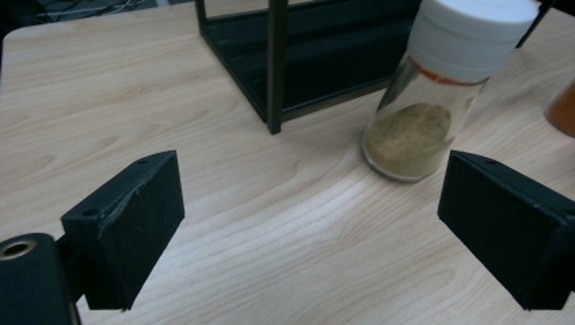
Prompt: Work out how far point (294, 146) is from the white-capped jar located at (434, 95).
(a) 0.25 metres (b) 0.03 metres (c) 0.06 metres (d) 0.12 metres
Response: (d) 0.12 metres

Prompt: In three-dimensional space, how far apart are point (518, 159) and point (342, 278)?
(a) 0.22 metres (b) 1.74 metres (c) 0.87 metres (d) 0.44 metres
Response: (a) 0.22 metres

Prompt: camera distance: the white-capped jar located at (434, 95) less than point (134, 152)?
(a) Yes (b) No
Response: (a) Yes

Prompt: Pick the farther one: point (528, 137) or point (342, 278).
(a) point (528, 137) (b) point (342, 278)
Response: (a) point (528, 137)

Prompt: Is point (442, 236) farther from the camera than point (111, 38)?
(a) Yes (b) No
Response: (b) No

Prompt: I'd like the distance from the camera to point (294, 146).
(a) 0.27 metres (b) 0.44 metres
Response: (a) 0.27 metres

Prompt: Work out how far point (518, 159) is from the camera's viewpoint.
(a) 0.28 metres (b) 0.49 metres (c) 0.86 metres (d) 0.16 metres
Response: (a) 0.28 metres

